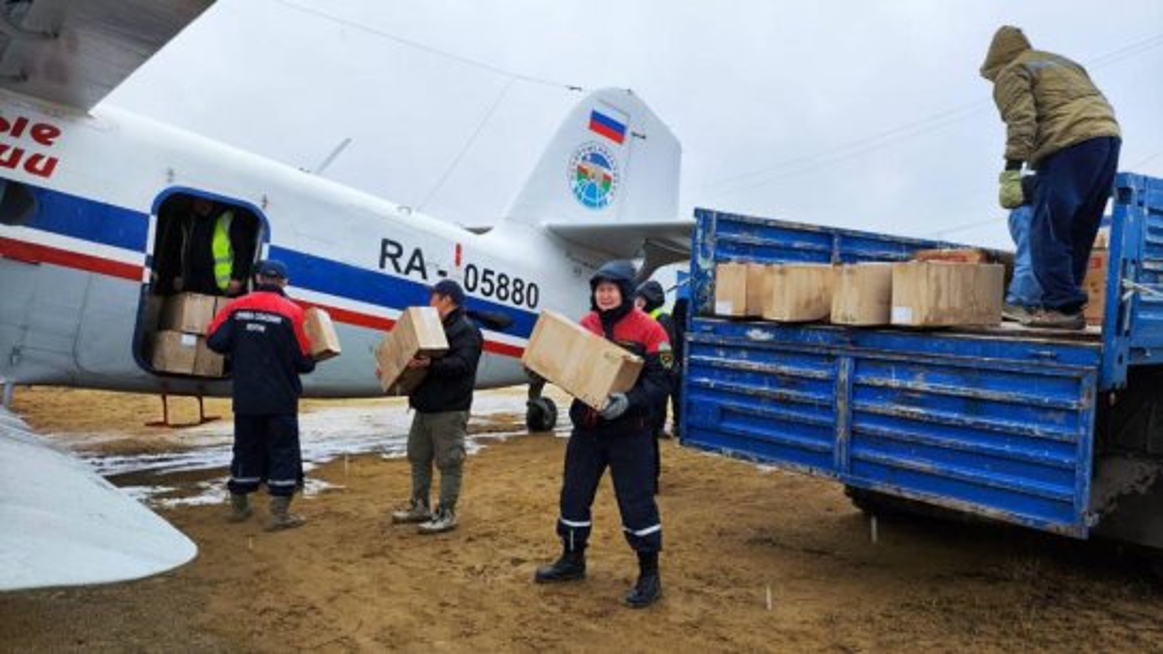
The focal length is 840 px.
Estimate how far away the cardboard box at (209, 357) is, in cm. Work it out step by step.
Edges: (204, 338), (204, 377)
Actual size ≈ 31.9 cm
Size in the image = 377 - 338 = 39 px
Distance from the camera = focal length * actual size / size in the image = 840 * 31.9 / 39 = 687.1 cm
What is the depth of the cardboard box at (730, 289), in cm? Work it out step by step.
Edges: (732, 262), (729, 316)
Actual size ≈ 33.2 cm
Size in the image = sqrt((732 - 729)^2 + (316 - 262)^2) = 54 px
Distance from the camera = focal length * actual size / size in the image = 840 * 33.2 / 54 = 516.4 cm
